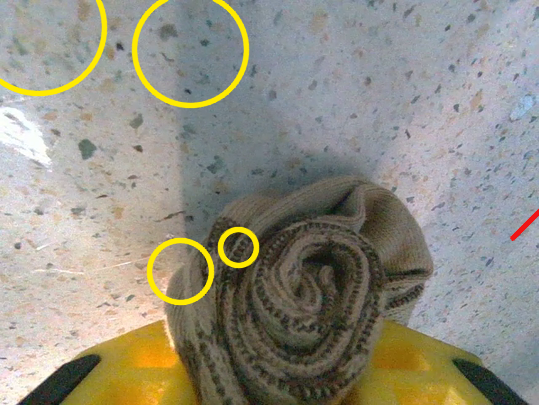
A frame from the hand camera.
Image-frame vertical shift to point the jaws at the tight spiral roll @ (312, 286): up
